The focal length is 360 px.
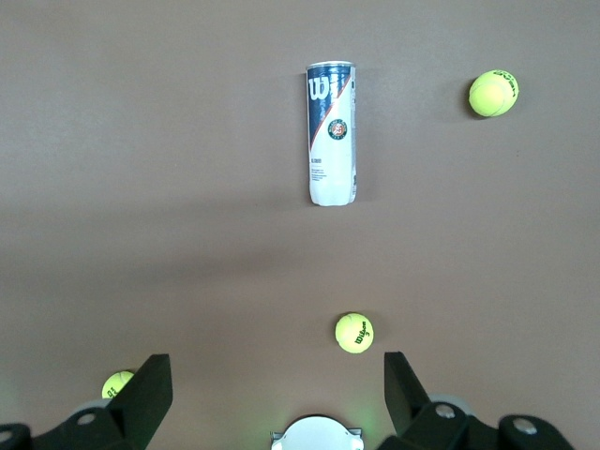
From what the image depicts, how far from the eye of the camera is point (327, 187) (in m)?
0.557

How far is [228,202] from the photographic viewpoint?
0.635 metres

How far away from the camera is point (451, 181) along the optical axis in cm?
61.3

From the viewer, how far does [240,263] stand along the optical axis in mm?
663

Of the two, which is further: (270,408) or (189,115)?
(270,408)

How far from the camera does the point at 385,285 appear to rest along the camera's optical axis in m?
0.663

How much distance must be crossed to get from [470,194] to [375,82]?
248 millimetres

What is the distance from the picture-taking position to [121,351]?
28.19 inches

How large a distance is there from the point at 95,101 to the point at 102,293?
0.350m

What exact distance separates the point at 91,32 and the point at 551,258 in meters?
0.864

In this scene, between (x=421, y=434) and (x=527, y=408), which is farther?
(x=527, y=408)

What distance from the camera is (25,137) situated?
0.618 meters

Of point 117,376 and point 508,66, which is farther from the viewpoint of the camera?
point 117,376

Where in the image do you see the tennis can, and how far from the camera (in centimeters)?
(332,131), 53.6 centimeters

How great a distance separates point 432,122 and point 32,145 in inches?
26.83

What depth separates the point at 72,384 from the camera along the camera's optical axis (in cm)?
74.0

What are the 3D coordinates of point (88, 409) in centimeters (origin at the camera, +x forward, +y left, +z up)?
(10.9, 6.5, -5.5)

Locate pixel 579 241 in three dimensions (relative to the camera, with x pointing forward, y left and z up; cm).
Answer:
(62.9, -48.6, -2.6)
